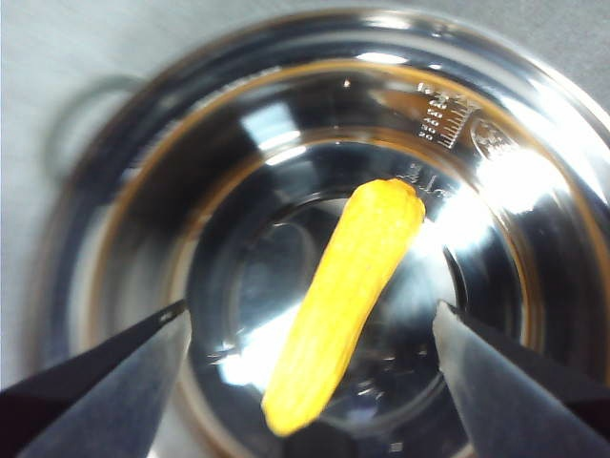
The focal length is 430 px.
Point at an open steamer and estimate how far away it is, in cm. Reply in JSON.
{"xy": [115, 239], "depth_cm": 18.9}
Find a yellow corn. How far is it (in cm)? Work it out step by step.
Position in the image: (345, 301)
Edges: (272, 429), (400, 181)
Apparent size = √((400 - 272)² + (429 - 181)²) = 279 px
True size ≈ 13.5 cm
Distance = focal length · true size / apparent size = 430 · 13.5 / 279 = 20.8 cm
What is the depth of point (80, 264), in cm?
17.7
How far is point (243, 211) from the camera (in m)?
0.25
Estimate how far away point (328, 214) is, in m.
0.25
